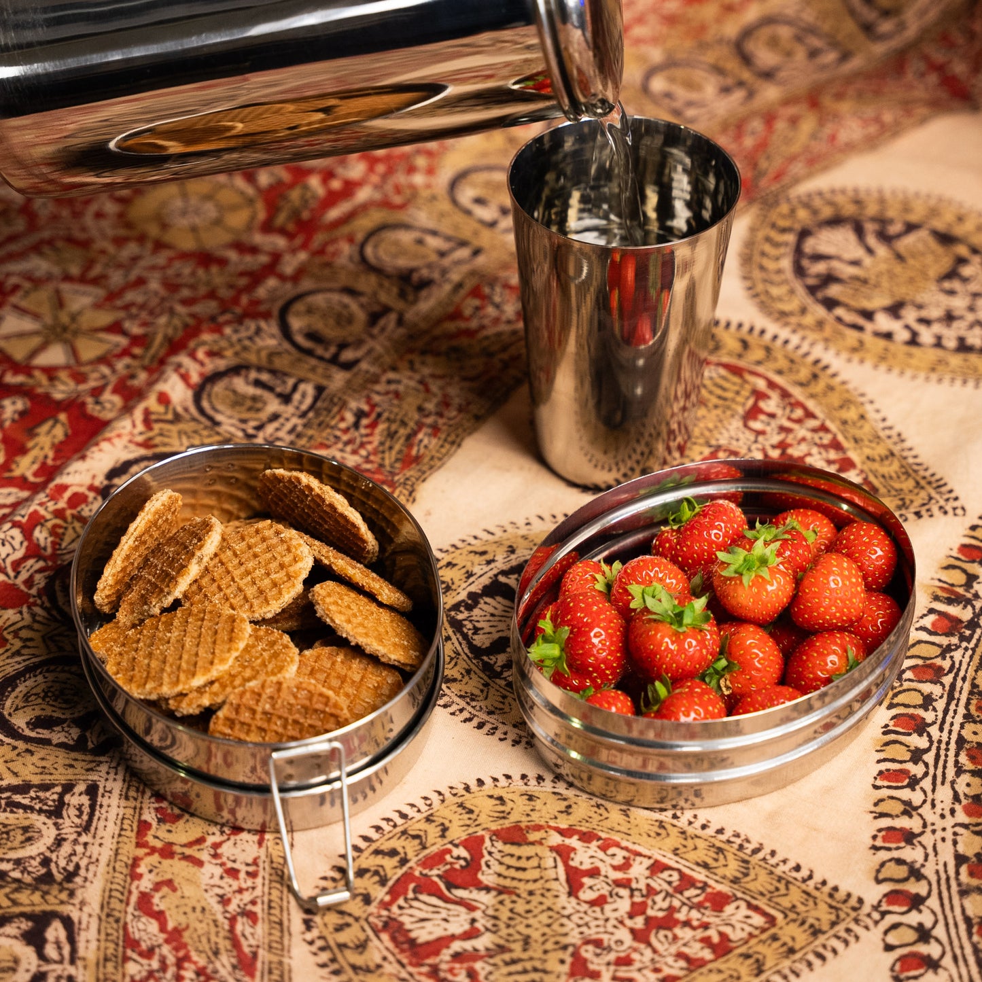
Depth reading at the stainless steel lunch box located at column 267, row 766? Roughly is fine. Reply in plain English.
Answer:
Somewhere near 20 inches.
Relative to the camera, is the stainless steel cup farther off than the round steel container located at column 709, row 743? Write 1 for yes and 0 for no.
Answer:
1
Of the two, point column 226, row 130 and point column 142, row 304, which one is farther back? Reply in plain English.
Answer:
Point column 142, row 304 sits farther back.
At what distance from the camera does the stroopwafel cookie located at column 174, row 649 appear? Roughly is fine. Reply in plain English.
Answer:
I'd estimate 21 inches.
please estimate depth for the red strawberry located at column 582, row 642
Roughly is fine. Reply in plain English.
Answer:
The camera is 21 inches from the red strawberry located at column 582, row 642.
